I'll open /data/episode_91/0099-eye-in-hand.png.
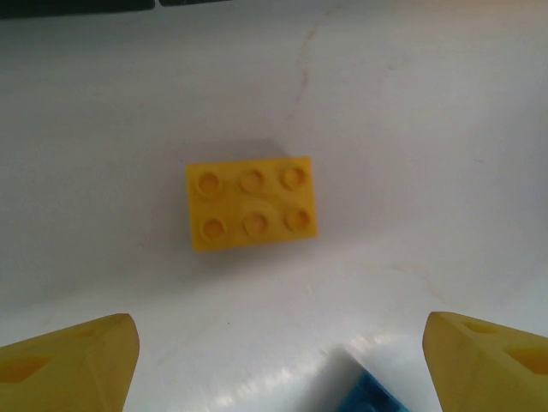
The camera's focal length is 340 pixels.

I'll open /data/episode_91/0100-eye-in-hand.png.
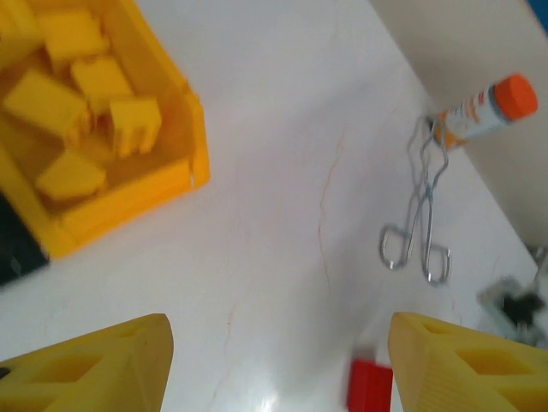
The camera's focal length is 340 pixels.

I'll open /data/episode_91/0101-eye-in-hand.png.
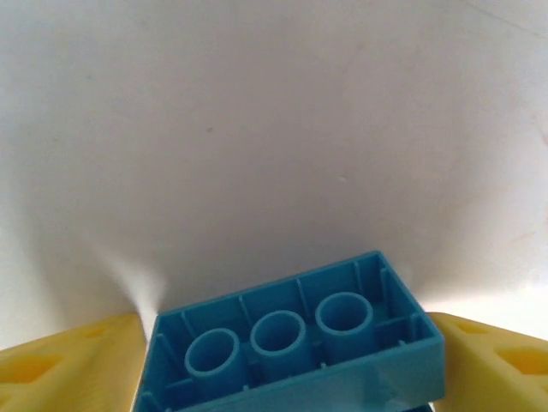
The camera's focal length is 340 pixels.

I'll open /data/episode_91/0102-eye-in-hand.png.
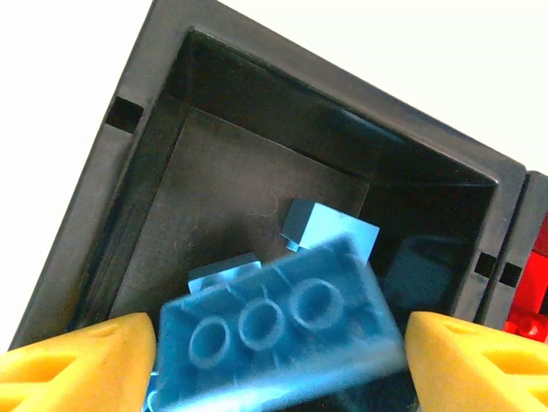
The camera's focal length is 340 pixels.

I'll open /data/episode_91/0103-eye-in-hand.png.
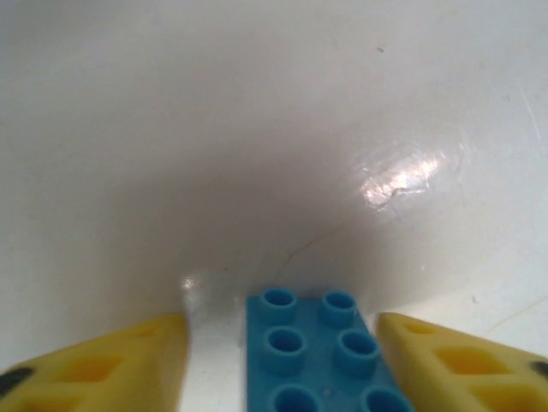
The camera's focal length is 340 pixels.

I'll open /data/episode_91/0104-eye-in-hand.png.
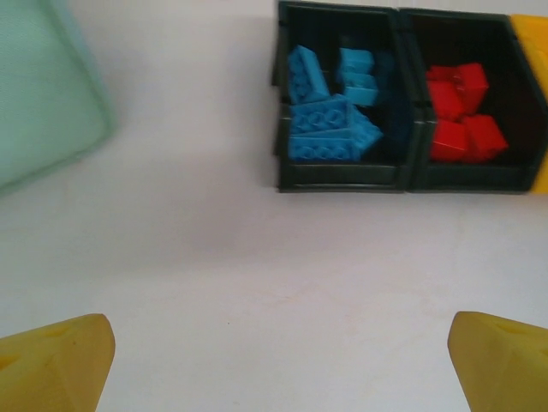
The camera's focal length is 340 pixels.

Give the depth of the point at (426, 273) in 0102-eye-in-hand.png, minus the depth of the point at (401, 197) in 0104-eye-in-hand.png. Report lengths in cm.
-21.3 centimeters
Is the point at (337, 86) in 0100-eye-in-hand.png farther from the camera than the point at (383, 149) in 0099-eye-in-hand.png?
yes
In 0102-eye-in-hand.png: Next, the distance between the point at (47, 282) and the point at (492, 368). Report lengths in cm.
9.5 centimeters
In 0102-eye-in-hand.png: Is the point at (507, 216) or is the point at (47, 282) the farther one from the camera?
the point at (507, 216)
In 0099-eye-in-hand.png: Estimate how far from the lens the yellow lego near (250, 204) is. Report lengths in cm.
12.4 centimeters
